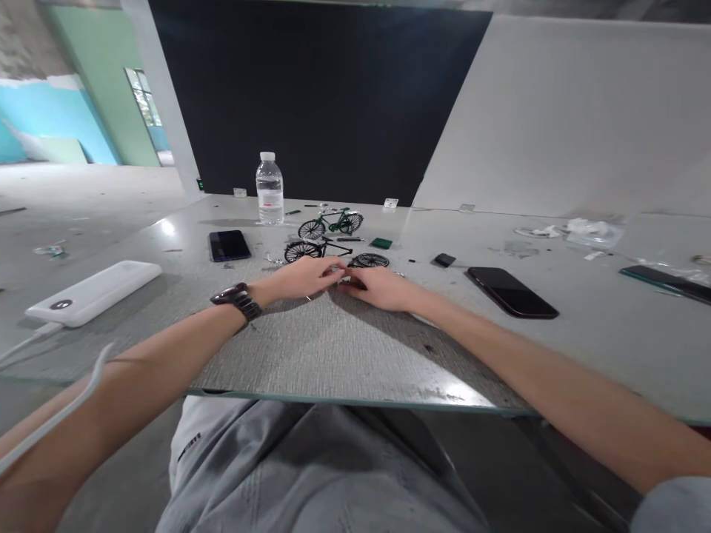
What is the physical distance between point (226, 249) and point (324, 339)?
32.9 centimetres

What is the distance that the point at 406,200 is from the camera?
88.5cm

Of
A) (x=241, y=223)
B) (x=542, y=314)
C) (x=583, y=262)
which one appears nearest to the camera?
(x=542, y=314)

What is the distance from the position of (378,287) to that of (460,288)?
192 millimetres

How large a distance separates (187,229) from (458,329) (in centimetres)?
62.5

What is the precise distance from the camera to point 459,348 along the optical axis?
1.061 ft

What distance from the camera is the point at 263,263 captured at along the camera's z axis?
429mm

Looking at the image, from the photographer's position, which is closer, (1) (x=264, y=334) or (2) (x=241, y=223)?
(1) (x=264, y=334)

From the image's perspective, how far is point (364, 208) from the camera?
2.831ft

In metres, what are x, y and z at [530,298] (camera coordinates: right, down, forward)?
(0.286, 0.070, 0.442)

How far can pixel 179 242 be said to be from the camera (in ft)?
1.51

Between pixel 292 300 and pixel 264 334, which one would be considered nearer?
pixel 264 334

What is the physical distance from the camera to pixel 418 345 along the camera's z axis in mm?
315

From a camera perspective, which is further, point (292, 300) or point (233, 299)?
point (292, 300)

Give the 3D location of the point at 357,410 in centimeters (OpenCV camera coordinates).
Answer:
(0.0, 26.7, 33.4)

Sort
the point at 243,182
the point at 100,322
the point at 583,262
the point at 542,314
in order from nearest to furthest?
the point at 100,322
the point at 542,314
the point at 583,262
the point at 243,182

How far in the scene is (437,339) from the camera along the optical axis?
0.33m

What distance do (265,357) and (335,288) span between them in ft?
0.57

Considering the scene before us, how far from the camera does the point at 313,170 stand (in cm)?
80.5

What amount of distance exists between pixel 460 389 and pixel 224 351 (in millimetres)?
267

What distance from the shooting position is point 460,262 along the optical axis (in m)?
0.55

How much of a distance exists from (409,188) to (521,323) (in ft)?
2.20

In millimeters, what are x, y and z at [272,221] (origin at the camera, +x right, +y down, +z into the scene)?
(-225, -163, 591)
